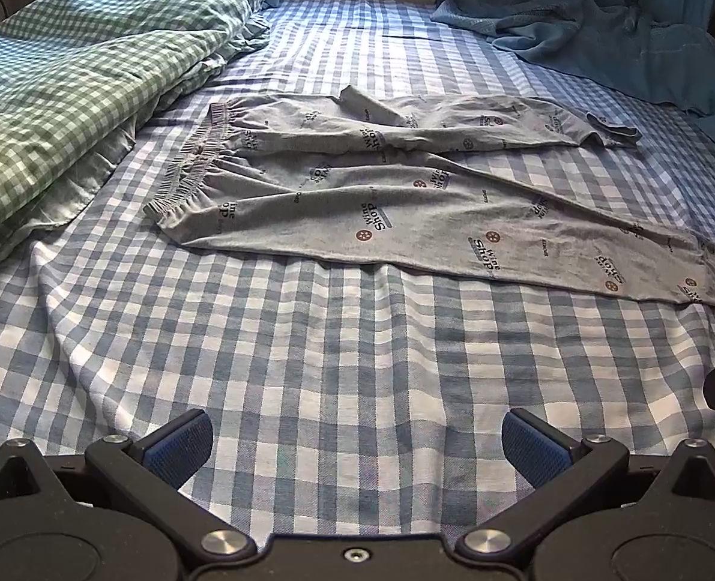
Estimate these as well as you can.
delta depth the spot at pixel column 468, row 90 vs the green checked duvet at pixel column 21, row 112? [cm] Return JSON.
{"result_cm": 31.7}
Which is farther away in this picture, the bed at pixel column 352, row 359 or the grey printed pants at pixel column 412, row 190? Return JSON.
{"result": "grey printed pants"}
Out of the spot at pixel column 349, row 371 and the spot at pixel column 202, row 230, which is closer in? Return JSON.
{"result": "spot at pixel column 349, row 371"}
Taking depth into account, what's the distance between the spot at pixel column 20, row 217 and the green checked duvet at pixel column 21, row 112? [cm] Return JSON.
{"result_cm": 16.1}
